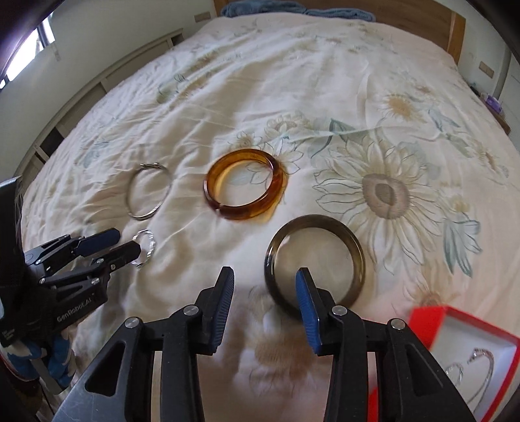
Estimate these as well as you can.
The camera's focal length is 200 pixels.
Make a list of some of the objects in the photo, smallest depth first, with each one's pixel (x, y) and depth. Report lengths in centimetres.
- amber bangle: [331, 224], 14.2 cm
- amber bangle: [262, 204], 16.9 cm
- silver jewelry: [152, 243], 16.9 cm
- silver jewelry: [143, 167], 20.4 cm

